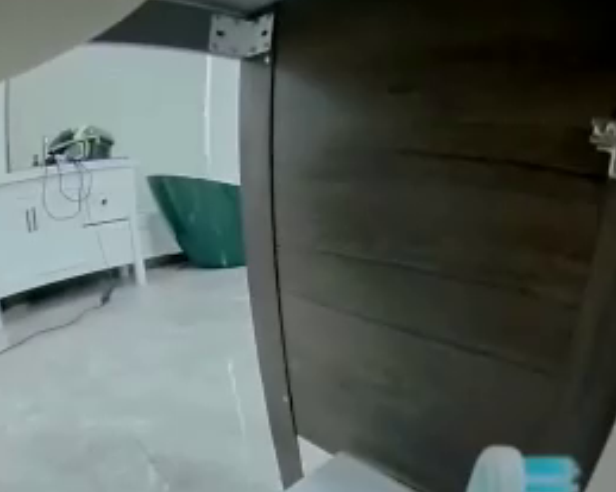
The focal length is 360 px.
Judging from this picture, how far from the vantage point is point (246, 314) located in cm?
170.1

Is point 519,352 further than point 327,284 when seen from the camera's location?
No

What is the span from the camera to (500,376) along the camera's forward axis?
9.33 inches

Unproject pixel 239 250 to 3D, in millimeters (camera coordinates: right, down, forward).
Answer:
(-491, 26, 2754)

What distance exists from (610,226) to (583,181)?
0.033 m

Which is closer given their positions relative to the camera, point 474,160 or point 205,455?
point 474,160

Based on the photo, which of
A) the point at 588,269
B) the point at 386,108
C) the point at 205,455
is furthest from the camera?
the point at 205,455

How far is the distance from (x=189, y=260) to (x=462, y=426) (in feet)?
9.808

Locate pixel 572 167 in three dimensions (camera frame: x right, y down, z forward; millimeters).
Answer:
(158, -62, 198)

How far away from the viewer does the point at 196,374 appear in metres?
1.136

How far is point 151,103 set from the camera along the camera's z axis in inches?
117.18

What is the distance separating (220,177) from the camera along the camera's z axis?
3362 millimetres

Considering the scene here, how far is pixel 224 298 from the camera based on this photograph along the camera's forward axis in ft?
6.519

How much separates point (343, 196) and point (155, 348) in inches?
49.65

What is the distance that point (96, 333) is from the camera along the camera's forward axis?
1.593 meters

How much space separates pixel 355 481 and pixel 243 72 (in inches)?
19.34

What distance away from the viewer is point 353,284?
0.352 meters

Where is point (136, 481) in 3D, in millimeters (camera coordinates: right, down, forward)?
(-398, 451, 660)

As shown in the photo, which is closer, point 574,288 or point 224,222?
point 574,288

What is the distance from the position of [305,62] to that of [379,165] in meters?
0.144

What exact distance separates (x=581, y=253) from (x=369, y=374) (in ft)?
0.769

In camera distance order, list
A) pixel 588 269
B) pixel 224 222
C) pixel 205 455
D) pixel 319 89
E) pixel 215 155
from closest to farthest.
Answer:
pixel 588 269 < pixel 319 89 < pixel 205 455 < pixel 224 222 < pixel 215 155

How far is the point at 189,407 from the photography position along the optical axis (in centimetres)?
94.1
